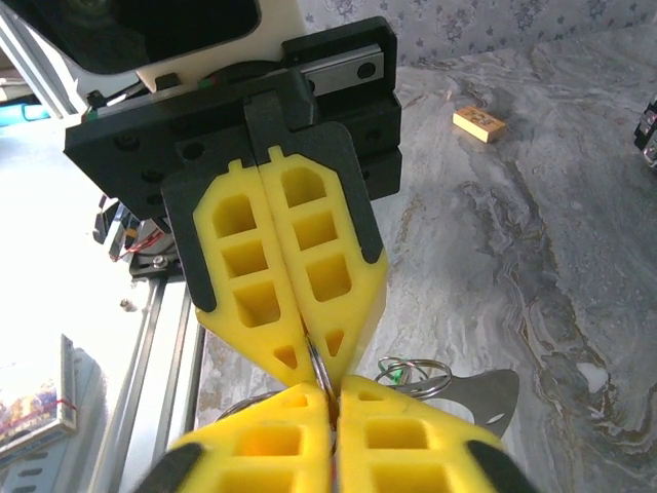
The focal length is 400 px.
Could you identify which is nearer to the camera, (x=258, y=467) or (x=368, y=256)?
(x=258, y=467)

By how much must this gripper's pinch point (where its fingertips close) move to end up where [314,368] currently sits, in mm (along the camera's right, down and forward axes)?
(-5, -6, 5)

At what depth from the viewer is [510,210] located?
0.40 metres

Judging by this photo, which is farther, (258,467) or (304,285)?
(304,285)

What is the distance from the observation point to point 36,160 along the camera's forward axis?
59.4 centimetres

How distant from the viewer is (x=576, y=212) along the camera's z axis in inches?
15.16

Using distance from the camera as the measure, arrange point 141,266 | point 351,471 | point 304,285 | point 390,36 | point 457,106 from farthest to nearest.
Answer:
point 457,106 → point 141,266 → point 390,36 → point 304,285 → point 351,471

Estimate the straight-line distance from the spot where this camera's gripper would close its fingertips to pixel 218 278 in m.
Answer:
0.04

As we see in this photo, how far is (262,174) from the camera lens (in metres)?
0.11

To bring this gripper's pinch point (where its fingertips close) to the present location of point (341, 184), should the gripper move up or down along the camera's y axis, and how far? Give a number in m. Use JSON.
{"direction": "up", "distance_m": 0.052}

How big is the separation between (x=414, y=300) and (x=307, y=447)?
291 mm

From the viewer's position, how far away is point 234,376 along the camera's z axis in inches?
12.53

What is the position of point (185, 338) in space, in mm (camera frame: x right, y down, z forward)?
(-127, 80, 351)

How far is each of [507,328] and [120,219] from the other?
425 mm

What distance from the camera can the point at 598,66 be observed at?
55.8 centimetres

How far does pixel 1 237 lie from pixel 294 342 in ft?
1.78

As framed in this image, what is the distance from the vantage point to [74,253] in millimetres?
442

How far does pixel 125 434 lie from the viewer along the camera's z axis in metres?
0.30

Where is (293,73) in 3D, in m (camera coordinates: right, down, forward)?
(-0.011, -0.050, 0.116)

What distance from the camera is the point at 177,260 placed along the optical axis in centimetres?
40.4

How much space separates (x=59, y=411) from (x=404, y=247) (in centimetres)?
31.2

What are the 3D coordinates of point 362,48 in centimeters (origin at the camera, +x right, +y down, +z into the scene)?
(1.0, -6.2, 12.5)

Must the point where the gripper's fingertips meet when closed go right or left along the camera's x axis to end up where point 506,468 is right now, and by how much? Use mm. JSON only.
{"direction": "right", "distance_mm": 24}

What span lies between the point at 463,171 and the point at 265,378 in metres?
0.30

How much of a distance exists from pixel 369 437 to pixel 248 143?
82 mm

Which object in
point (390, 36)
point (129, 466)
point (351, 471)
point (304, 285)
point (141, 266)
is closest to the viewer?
point (351, 471)

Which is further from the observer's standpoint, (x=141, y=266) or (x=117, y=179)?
(x=141, y=266)
